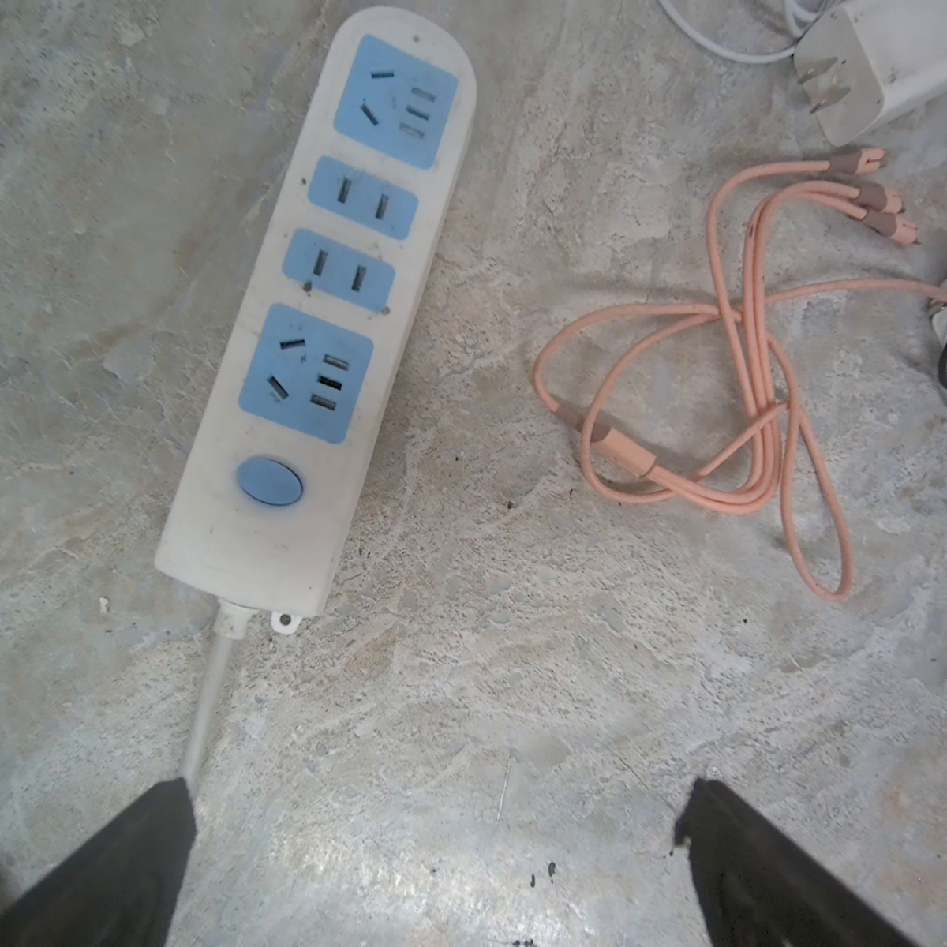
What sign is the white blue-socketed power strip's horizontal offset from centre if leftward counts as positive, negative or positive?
positive
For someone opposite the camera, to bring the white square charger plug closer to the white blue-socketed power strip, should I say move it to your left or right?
right
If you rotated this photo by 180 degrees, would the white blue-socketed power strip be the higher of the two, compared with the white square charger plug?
yes
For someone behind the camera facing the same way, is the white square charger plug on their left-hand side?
no
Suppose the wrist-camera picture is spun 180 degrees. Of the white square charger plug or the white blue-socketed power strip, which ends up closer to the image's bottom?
the white square charger plug
